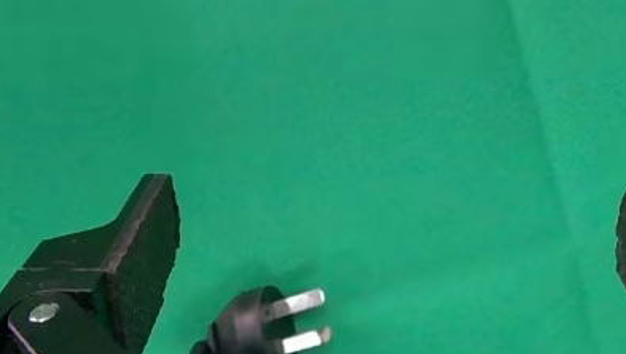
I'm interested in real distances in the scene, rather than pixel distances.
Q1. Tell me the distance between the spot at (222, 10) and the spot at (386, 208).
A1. 10.8 cm.

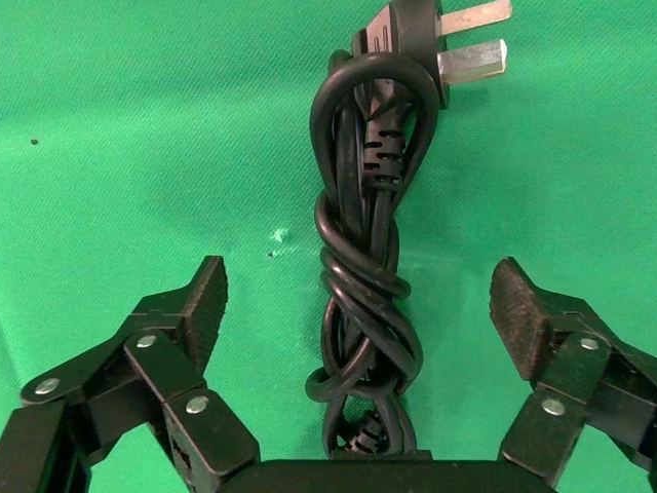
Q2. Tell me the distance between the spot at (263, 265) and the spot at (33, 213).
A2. 10.5 cm.

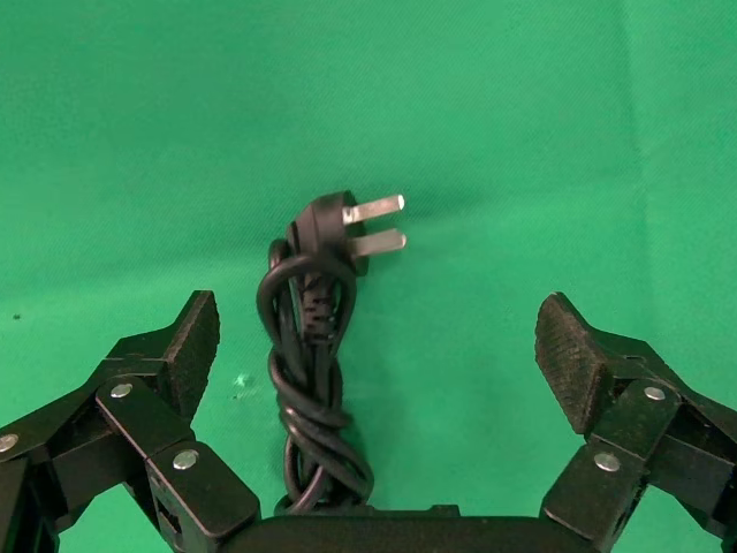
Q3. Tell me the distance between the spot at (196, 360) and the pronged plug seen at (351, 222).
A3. 9.2 cm.

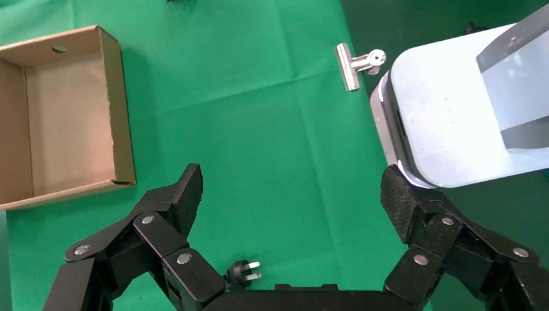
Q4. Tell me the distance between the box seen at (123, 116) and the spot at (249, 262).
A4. 29.5 cm.

